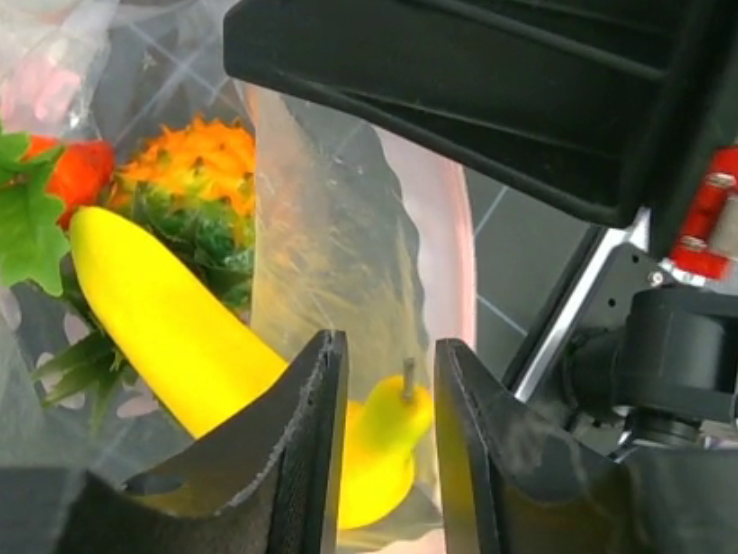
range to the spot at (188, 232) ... 0.322 m
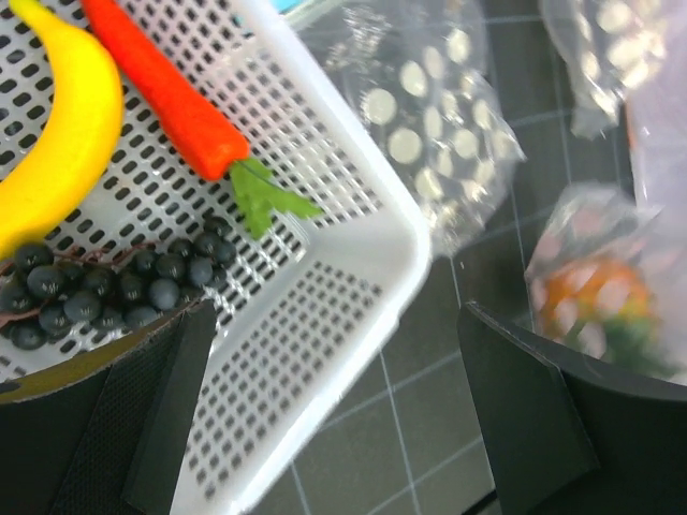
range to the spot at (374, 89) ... 0.362 m
